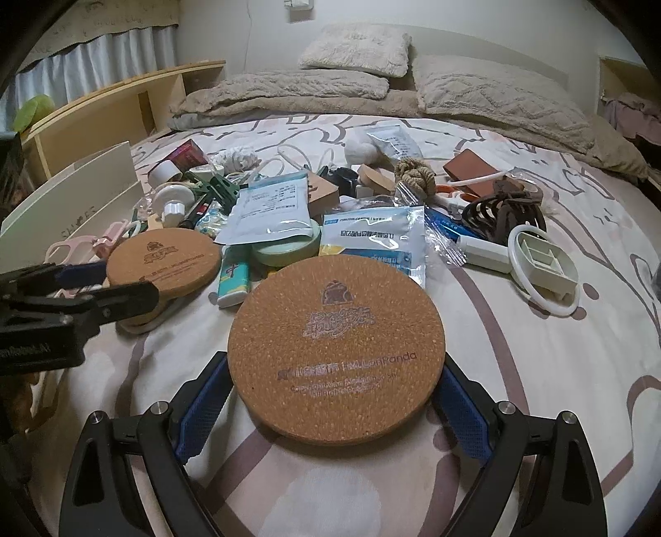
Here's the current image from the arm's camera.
Prompt: What's the distance from my viewpoint to the surface at <222, 386>, in m?
Response: ~0.096 metres

Prompt: Depth to the round cork coaster located at <337, 349>, please. Use m.
Response: ~0.100 metres

Prompt: How far is the white round holder located at <543, 266> from where the picture was taken, in m?
Response: ~0.140 metres

Prompt: how much further is the surface at <548, 321> than the surface at <401, 383> from the cam
Use m.
Response: ~0.037 metres

Prompt: does the surface at <183, 412> exceed 0.1 metres in distance from the camera
Response: nope

Prompt: Which is farther from the spot the photo was taken from, the surface at <366, 390> or the surface at <165, 191>?
Response: the surface at <165, 191>

Prompt: What's the depth to the surface at <291, 92>, in m?
Response: ~0.635 metres

